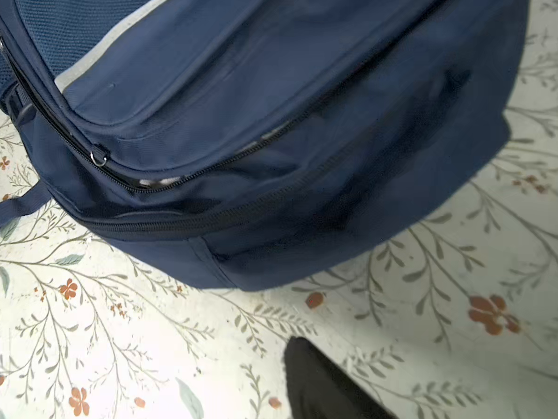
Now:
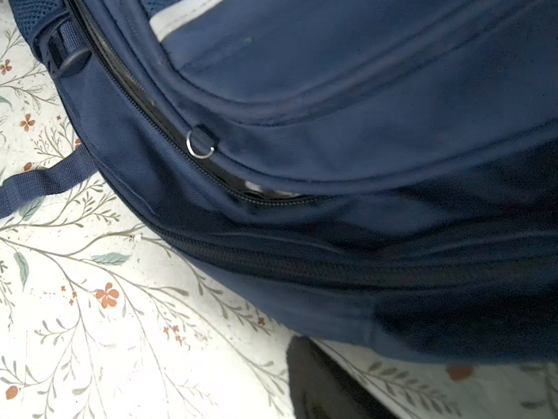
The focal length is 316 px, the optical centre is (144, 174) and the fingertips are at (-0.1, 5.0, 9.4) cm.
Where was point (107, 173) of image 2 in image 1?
[50, 189]
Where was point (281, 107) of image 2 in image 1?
[127, 124]
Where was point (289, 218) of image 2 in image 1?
[166, 200]
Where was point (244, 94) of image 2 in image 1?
[107, 119]
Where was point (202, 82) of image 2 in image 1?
[86, 115]
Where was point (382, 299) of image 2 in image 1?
[210, 240]
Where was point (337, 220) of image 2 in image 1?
[196, 196]
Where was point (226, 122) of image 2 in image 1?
[116, 140]
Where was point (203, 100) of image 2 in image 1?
[87, 127]
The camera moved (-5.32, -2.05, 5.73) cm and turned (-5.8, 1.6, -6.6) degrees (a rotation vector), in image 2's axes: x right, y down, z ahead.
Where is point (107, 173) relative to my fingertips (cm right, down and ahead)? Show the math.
Match in image 1: (50, 189)
Lens distortion: small
Without the rotation = (50, 189) rotated by (5.8, -1.6, 6.6) degrees = (41, 145)
Disparity in x = 41 - 107 = -66 px
Pixels from centre = 41 - 144 = -103 px
Depth = (focal length · move right - pixels from centre · move ahead) / disparity = (316 · (-5.32) - (-103) · 5.73) / (-66) = (-1681.12 - (-590.19)) / (-66) = -1090.93 / (-66) = 16.5 cm
Right of the camera = (x - centre x) · depth / focal length = (107 - 144) · 16.5 / 316 = -1.9 cm
Down from the camera = (y - centre y) · depth / focal length = (173 - 174) · 16.5 / 316 = -0.1 cm
Offset = (right, down, depth) - fingertips = (-1.9, -0.1, 16.5) - (-0.1, 5.0, 9.4) = (-1.8, -5.1, 7.1) cm
Between the fingers? no
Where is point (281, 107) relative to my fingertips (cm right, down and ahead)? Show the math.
Match in image 1: (127, 124)
Lens distortion: small
Without the rotation = (127, 124) rotated by (5.8, -1.6, 6.6) degrees = (126, 88)
Disparity in x = 126 - 281 = -155 px
Pixels from centre = 126 - 144 = -18 px
Depth = (focal length · move right - pixels from centre · move ahead) / disparity = (316 · (-5.32) - (-18) · 5.73) / (-155) = (-1681.12 - (-103.14)) / (-155) = -1577.98 / (-155) = 10.2 cm
Right of the camera ≈ 4.4 cm
Down from the camera ≈ -2.0 cm
Offset = (right, down, depth) - fingertips = (4.4, -2.0, 10.2) - (-0.1, 5.0, 9.4) = (4.5, -7.0, 0.8) cm
Between the fingers? no
